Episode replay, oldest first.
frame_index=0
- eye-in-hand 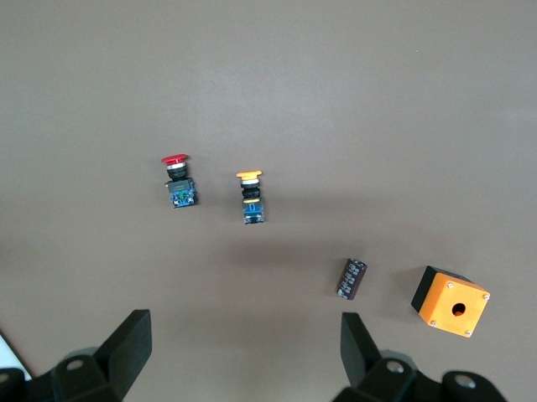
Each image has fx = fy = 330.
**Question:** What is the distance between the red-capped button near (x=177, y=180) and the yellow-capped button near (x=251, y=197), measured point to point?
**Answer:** 11.5cm.

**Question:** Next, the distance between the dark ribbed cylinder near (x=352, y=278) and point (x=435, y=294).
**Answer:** 12.8cm.

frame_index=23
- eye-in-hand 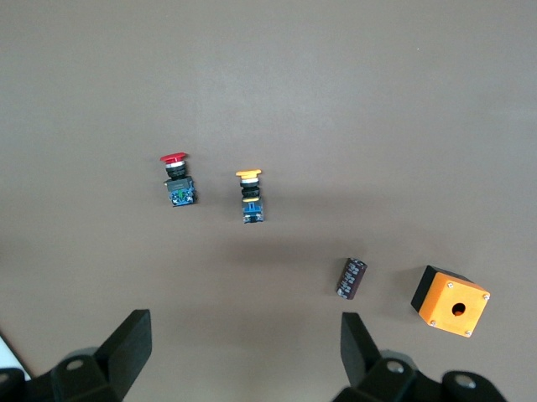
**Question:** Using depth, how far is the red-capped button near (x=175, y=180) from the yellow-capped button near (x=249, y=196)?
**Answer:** 11.4cm.

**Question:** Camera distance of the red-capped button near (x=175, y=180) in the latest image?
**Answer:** 48.8cm.

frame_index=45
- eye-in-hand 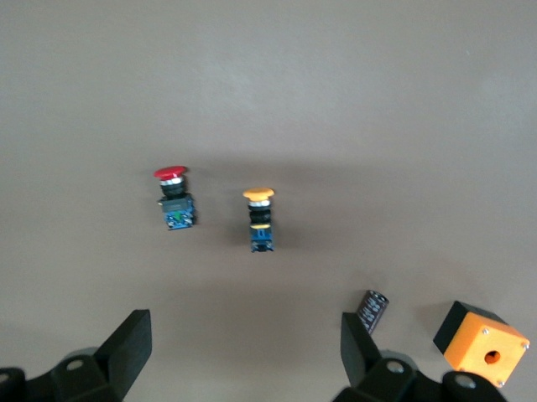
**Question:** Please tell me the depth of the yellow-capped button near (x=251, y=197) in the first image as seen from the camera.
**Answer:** 49.5cm.

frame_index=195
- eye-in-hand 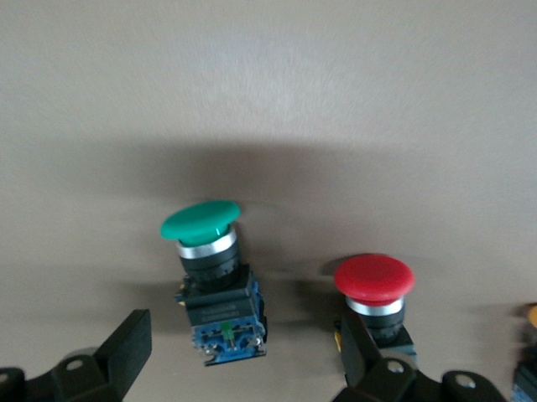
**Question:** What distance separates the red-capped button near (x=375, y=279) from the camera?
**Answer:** 16.3cm.

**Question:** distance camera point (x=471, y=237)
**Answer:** 18.2cm.

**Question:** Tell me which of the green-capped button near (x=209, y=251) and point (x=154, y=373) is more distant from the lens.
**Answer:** Point (x=154, y=373).

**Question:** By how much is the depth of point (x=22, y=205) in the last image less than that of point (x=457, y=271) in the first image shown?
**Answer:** 37.2cm.

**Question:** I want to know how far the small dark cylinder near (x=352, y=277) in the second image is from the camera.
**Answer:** 51.4cm.

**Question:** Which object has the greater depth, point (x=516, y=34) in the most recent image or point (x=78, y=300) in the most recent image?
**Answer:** Point (x=78, y=300) in the most recent image.

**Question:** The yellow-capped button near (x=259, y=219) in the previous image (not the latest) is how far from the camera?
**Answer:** 41.7cm.

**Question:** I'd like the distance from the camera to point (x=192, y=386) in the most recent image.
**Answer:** 20.0cm.

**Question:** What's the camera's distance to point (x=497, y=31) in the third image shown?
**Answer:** 39.1cm.

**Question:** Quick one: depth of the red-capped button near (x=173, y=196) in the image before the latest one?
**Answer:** 41.5cm.

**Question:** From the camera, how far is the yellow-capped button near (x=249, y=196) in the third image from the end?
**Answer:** 49.1cm.

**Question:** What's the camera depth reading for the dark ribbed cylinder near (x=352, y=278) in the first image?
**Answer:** 51.7cm.

